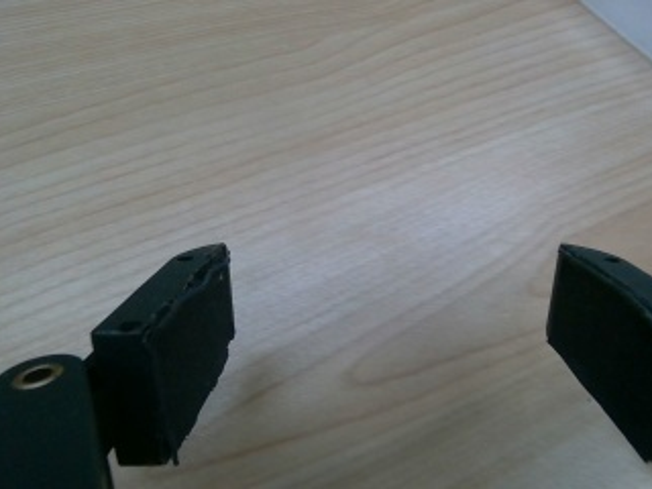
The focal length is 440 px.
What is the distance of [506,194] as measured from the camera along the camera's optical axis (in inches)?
5.66

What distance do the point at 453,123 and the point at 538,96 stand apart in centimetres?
4.0

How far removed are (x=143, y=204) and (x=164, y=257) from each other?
0.83 inches

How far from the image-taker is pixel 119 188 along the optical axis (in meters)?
0.143

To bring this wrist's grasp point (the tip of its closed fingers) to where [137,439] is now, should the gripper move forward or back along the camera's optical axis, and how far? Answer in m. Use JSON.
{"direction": "back", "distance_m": 0.044}

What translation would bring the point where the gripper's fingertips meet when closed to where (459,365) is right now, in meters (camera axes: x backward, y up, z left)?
(-0.002, -0.025, -0.020)

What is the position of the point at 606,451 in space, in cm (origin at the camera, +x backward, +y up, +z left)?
(-10.4, -5.1, -6.9)

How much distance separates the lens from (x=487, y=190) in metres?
0.145

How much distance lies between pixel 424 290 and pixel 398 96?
80 mm

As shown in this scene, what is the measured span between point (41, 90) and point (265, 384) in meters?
0.137

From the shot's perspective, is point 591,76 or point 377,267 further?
point 591,76

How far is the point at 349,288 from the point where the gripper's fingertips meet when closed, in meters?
0.017

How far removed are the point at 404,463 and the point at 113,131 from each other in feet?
0.456

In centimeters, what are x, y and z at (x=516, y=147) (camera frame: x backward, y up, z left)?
(-15.4, 3.5, -6.8)

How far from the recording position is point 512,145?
0.508 feet

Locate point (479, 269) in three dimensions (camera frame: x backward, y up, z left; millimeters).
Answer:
(-129, -8, -46)

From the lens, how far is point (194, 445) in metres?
0.106

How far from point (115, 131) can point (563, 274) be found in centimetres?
14.5

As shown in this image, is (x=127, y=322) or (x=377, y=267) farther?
(x=377, y=267)

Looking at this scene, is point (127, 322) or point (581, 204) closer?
point (127, 322)

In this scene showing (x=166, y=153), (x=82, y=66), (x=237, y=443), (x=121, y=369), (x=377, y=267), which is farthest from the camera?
(x=82, y=66)

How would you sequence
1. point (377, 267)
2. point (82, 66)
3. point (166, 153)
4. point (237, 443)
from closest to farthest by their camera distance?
point (237, 443) < point (377, 267) < point (166, 153) < point (82, 66)

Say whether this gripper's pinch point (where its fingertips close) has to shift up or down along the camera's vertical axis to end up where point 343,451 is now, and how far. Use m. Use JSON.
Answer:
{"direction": "down", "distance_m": 0.042}

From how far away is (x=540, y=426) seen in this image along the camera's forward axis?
0.107 m

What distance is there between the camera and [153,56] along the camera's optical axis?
0.175 metres

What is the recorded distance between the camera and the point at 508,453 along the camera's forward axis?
0.343 feet

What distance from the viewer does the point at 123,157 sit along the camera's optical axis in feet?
0.490
